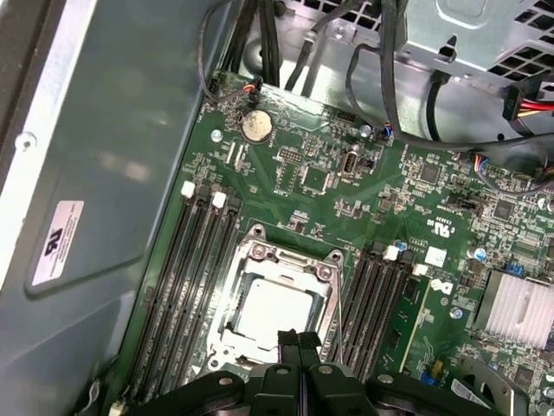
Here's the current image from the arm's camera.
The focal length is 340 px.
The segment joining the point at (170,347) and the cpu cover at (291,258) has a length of 10.0 cm.
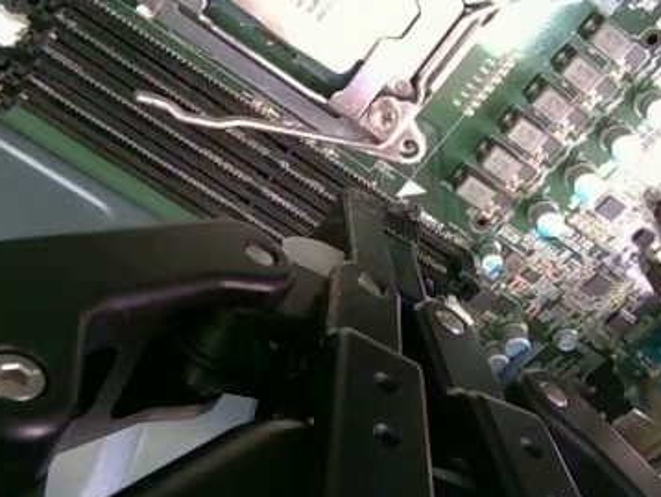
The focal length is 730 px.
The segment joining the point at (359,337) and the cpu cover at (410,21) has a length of 11.1 cm.
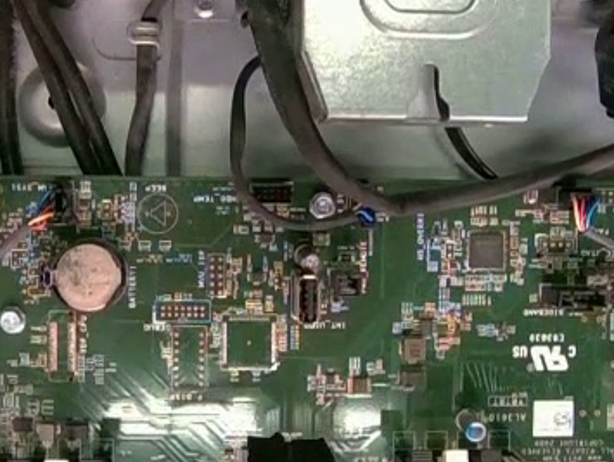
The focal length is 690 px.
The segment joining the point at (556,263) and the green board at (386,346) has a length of 6.0 cm.
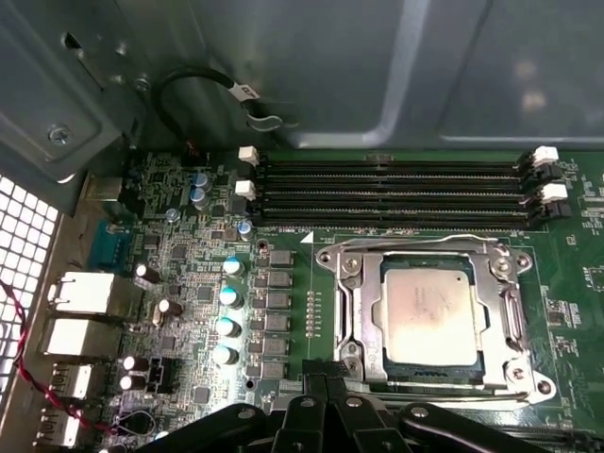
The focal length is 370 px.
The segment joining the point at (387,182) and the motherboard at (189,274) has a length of 11.2 cm.
